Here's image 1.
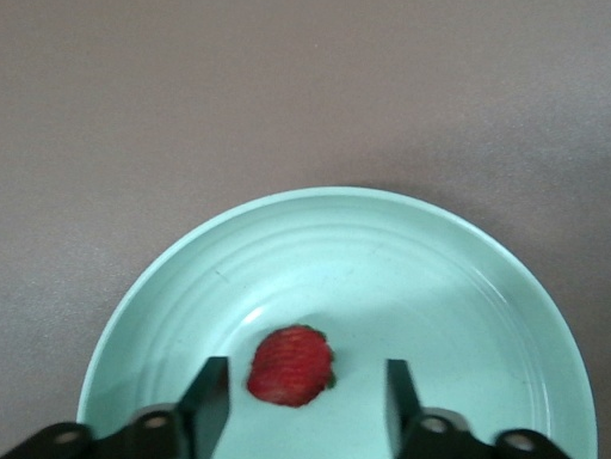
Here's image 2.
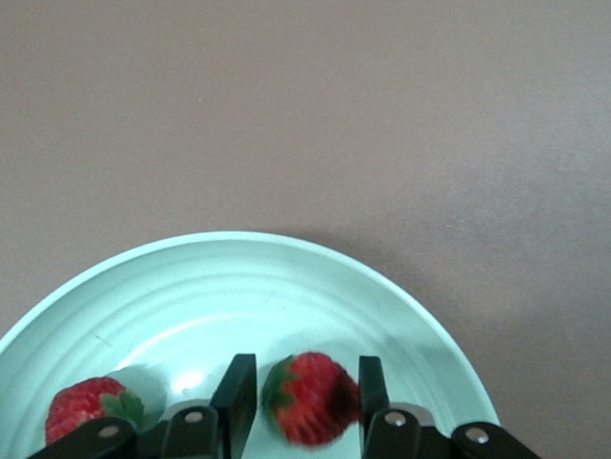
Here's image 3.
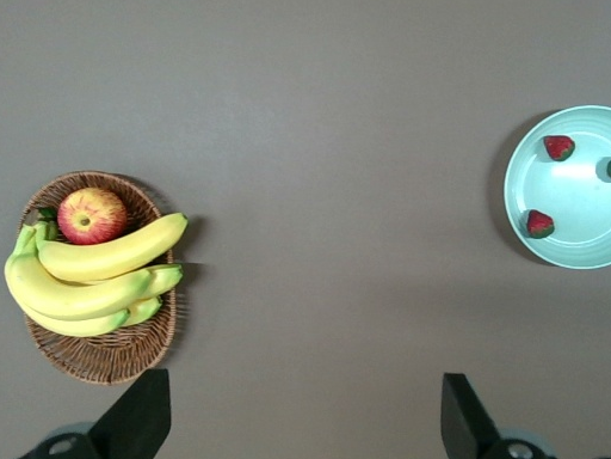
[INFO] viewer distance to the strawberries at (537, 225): 54.4 centimetres
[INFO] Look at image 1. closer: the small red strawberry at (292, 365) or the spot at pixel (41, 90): The small red strawberry at (292, 365)
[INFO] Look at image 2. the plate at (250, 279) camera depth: 18.2 centimetres
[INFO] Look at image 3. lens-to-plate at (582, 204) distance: 55.8 centimetres
